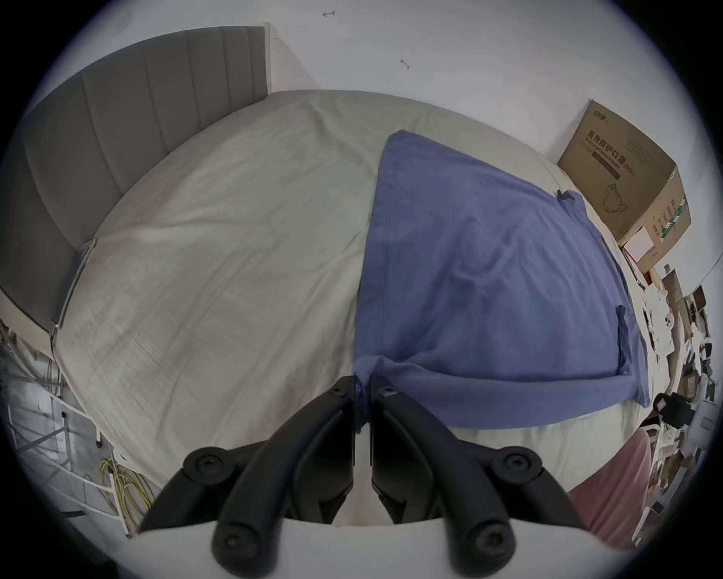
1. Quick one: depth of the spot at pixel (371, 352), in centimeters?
14.8 cm
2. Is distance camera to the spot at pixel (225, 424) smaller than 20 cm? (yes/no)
Yes
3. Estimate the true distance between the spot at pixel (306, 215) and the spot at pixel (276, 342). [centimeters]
13.2 cm
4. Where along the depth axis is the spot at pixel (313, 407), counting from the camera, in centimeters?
7.6 cm
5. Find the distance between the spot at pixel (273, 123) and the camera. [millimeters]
361 mm
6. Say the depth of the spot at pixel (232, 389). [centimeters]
12.0 cm
